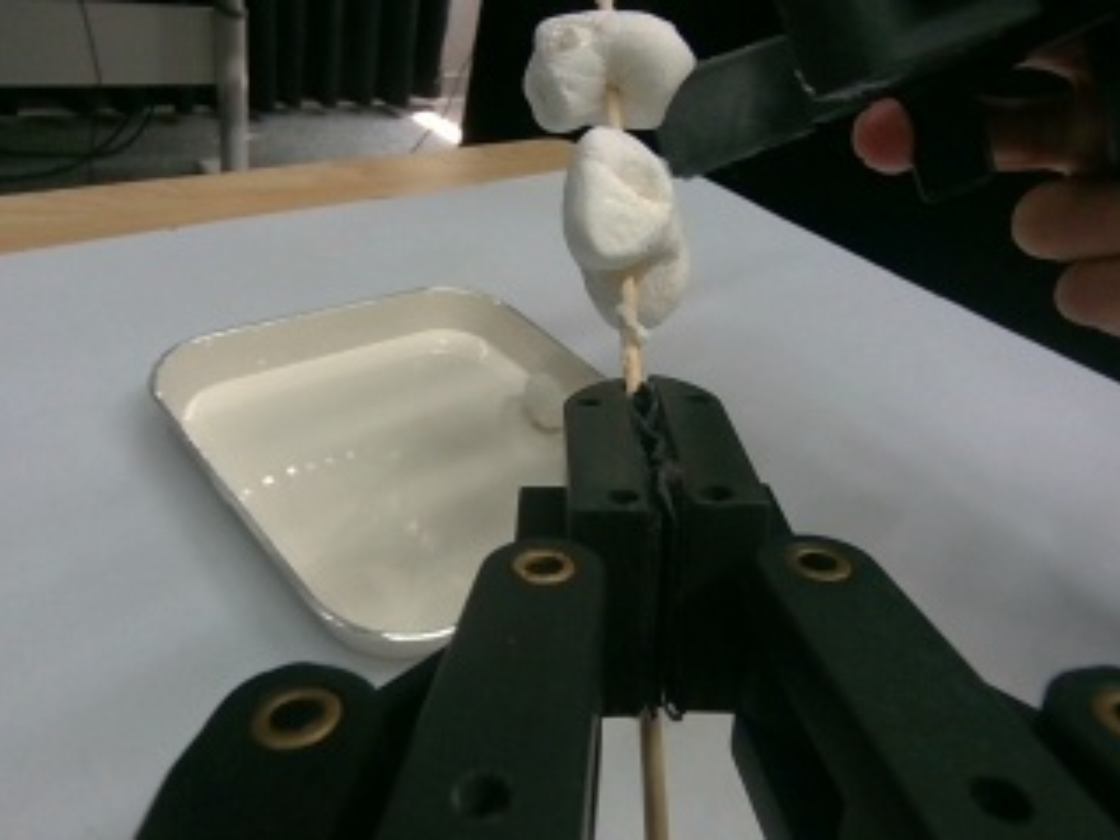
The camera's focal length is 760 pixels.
| which farther the white tray at (365,439) vs the marshmallow at (617,183) | the white tray |
| the marshmallow at (617,183) aperture needed | 0.013 metres |
